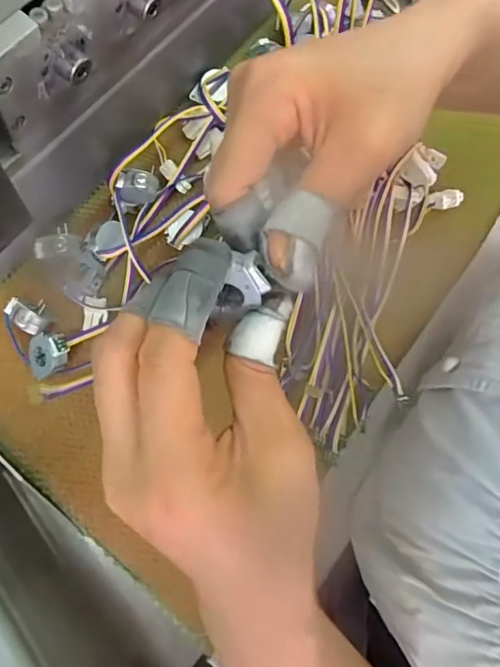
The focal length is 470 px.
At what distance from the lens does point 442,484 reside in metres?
0.24

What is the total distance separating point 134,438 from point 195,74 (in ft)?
0.91

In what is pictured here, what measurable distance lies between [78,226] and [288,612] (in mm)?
242

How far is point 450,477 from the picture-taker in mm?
239

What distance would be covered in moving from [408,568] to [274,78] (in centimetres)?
21.4

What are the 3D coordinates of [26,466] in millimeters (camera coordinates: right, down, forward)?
(-140, 78, 280)

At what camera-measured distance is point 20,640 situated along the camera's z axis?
9.28 inches

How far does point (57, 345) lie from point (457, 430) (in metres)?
0.21

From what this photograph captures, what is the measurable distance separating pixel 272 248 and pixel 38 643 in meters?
0.24

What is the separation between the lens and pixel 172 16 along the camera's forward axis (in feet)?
0.71

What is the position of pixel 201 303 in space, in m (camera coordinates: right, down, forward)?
(-0.017, -0.011, 0.146)

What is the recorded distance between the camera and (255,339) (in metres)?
0.17

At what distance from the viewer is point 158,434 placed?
138mm

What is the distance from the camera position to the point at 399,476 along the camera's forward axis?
0.915 ft

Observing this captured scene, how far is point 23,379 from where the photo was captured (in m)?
0.29

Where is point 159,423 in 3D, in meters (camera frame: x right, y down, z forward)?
(-0.029, 0.024, 0.138)

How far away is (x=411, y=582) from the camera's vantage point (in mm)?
239
